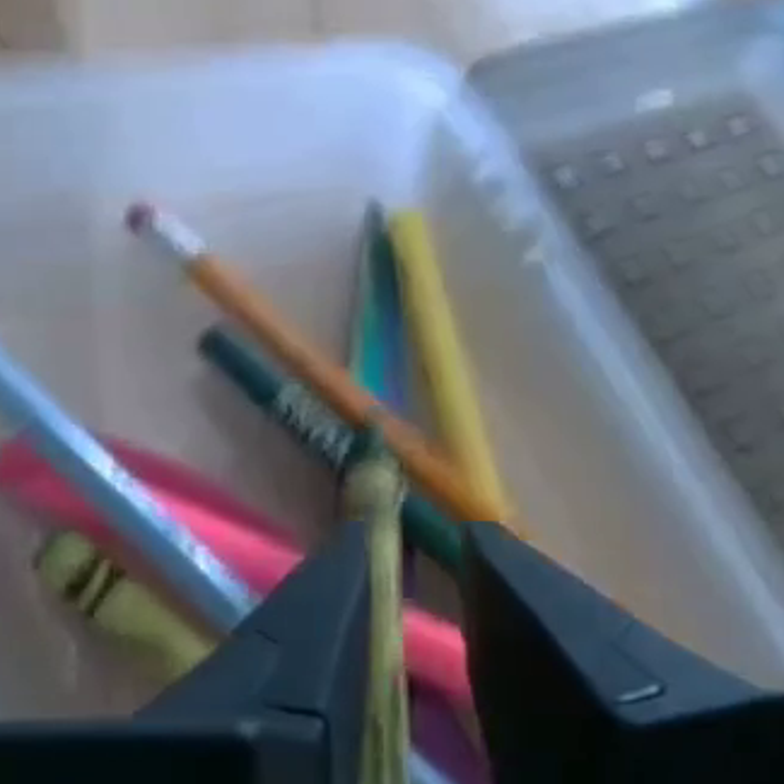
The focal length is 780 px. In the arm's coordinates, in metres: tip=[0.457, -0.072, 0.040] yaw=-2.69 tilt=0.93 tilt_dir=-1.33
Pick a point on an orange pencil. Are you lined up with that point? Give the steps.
Orange pencil: at (158, 225)
Spot straight below the gripper: (332, 635)
Gap right in the image: about -0.043 m
Gap up in the image: about 0.083 m
Image right, in the arm's axes = (cos(yaw), sin(yaw)) = (cos(-2.69), sin(-2.69)) = (-0.900, -0.436)
Image up, in the arm's axes = (-sin(yaw), cos(yaw)) = (0.436, -0.900)
Move = gap right * image right + gap up * image up = -0.043 * (-0.900, -0.436) + 0.083 * (0.436, -0.900) = (0.075, -0.056) m
Target = tip + move = (0.457, -0.072) + (0.075, -0.056) = (0.532, -0.128) m
Distance to move = sqrt(0.075^2 + (-0.056)^2) = 0.094 m
Lined up (within 0.02 m)? 0.094 >= 0.02, so no
